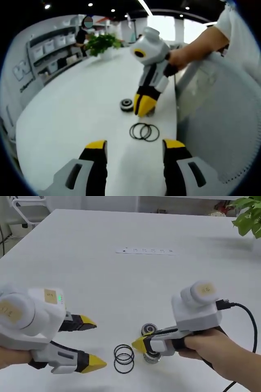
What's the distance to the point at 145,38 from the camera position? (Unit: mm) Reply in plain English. Relative to the camera, the point at 145,38 sits at a depth of 146 mm.
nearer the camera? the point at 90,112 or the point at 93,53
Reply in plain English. Comparing the point at 90,112 with the point at 93,53, the nearer to the camera is the point at 90,112.
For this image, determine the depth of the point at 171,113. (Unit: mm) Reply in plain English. From the lens, the point at 171,113 is about 219 mm away.
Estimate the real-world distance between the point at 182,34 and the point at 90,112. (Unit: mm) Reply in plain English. The vector from the point at 182,34 to the point at 90,112 has a length of 5027 mm.
